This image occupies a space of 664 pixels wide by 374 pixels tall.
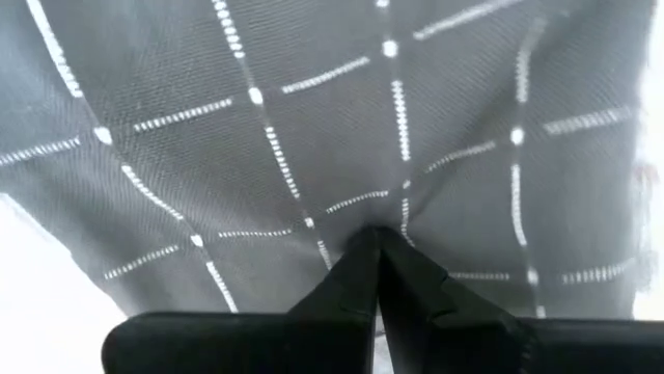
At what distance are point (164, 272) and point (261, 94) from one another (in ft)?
0.231

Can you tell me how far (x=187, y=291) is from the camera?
0.116m

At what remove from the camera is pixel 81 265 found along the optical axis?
0.112 metres

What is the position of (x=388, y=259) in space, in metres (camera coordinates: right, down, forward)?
(0.013, 0.017, 0.084)

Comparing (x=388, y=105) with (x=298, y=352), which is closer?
(x=298, y=352)

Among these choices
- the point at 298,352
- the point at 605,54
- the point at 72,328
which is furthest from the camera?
the point at 72,328

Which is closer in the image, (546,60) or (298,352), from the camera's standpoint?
(298,352)

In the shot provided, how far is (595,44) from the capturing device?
3.19 inches

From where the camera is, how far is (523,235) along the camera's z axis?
103 mm

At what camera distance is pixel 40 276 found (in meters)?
0.113

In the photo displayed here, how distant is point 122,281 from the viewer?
11.4 centimetres

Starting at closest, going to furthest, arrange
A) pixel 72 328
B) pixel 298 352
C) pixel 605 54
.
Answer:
1. pixel 298 352
2. pixel 605 54
3. pixel 72 328

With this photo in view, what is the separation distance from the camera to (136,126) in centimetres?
9.3

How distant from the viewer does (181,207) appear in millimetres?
105

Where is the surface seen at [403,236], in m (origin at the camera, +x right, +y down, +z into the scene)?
(0.022, 0.015, 0.107)

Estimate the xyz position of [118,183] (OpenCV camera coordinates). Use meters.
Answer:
(-0.065, -0.002, 0.100)

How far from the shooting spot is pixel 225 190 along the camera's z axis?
0.338 feet

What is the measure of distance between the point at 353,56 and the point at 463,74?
0.096ft

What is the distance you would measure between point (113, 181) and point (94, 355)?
74 mm

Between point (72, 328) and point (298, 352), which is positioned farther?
point (72, 328)

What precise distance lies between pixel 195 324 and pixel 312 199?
0.233 ft

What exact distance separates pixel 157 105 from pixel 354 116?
0.177 ft

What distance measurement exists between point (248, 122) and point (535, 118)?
0.260 feet
